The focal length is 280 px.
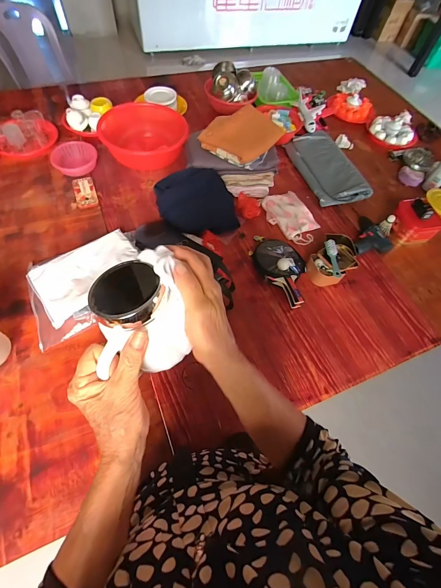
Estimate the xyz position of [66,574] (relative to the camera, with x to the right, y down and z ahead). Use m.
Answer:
(-0.136, 0.248, 0.250)

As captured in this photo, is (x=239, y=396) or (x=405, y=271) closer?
(x=239, y=396)

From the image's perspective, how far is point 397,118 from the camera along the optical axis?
1424 millimetres

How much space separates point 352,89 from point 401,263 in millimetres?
1155

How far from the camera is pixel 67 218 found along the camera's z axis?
100.6 centimetres

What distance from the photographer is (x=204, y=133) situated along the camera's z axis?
1.047 meters

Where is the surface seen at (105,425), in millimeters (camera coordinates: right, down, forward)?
(-103, 118, 254)

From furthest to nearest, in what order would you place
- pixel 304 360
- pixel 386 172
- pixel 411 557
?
pixel 386 172 > pixel 304 360 > pixel 411 557

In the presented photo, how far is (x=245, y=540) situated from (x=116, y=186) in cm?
113.9

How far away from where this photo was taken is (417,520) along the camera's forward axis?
23.4 cm

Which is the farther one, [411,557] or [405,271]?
[405,271]

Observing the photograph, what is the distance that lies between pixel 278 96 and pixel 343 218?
2.561 ft

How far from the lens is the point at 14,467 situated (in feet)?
2.096

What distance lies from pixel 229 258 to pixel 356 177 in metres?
0.680

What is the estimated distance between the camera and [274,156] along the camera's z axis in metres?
1.050

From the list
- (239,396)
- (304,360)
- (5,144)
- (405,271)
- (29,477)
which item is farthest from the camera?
(5,144)

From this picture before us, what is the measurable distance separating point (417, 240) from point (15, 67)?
2.309 meters

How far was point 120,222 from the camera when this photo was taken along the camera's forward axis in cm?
101.7

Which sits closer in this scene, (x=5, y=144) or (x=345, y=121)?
(x=5, y=144)

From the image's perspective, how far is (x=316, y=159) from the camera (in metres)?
1.293

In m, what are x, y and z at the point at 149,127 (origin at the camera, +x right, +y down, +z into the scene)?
(-0.303, -0.709, 1.210)

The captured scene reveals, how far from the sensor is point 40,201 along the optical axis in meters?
1.046

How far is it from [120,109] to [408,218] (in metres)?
1.265
